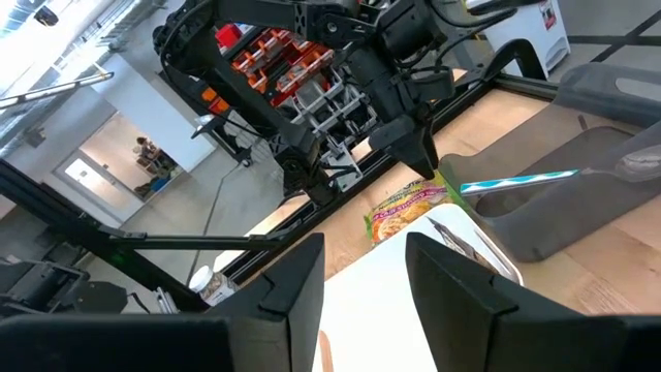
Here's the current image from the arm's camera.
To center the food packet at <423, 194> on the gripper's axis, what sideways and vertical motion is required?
11.5 centimeters right, 11.3 centimeters down
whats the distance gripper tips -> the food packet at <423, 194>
about 36.6 centimeters
